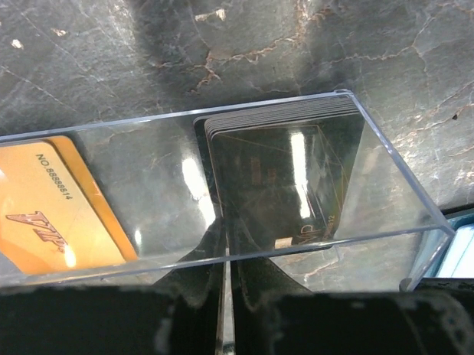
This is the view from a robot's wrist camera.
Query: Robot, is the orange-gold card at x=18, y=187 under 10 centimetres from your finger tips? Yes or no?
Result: Yes
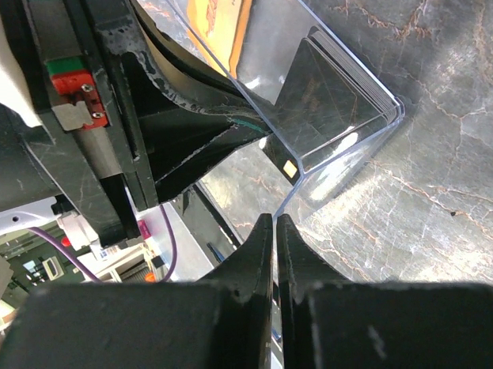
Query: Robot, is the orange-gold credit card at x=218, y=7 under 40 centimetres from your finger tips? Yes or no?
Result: Yes
